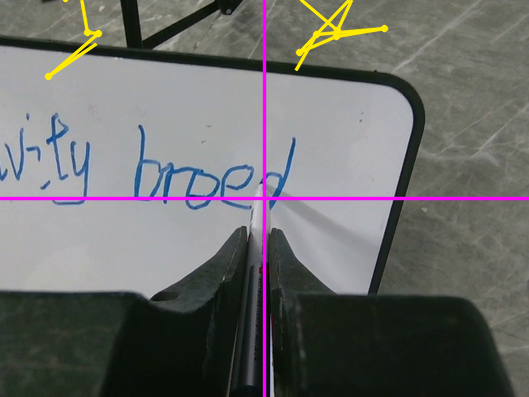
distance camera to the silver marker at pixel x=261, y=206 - 0.16 m
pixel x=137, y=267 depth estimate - 0.24 m
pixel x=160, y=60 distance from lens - 0.18 m
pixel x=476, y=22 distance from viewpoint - 0.33 m
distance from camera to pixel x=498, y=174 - 0.30 m
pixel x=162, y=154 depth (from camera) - 0.20 m
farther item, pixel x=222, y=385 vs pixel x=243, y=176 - pixel x=243, y=176
